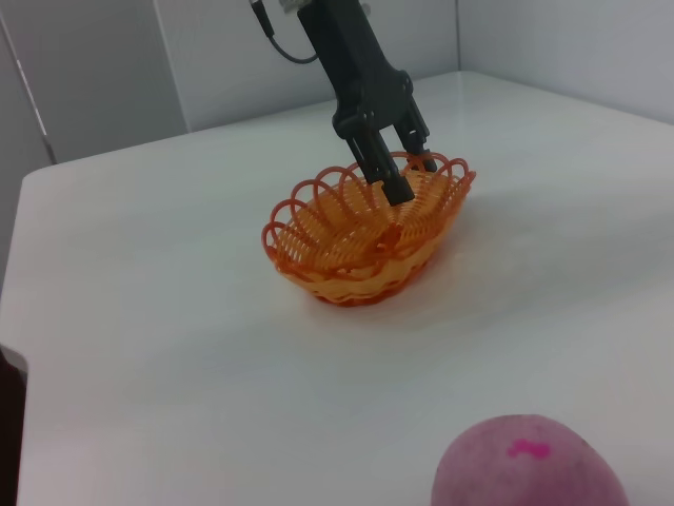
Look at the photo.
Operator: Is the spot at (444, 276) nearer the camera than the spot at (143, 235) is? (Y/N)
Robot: Y.
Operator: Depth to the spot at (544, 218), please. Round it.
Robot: Roughly 0.44 metres.
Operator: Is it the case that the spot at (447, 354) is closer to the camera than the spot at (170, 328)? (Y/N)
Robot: Y.
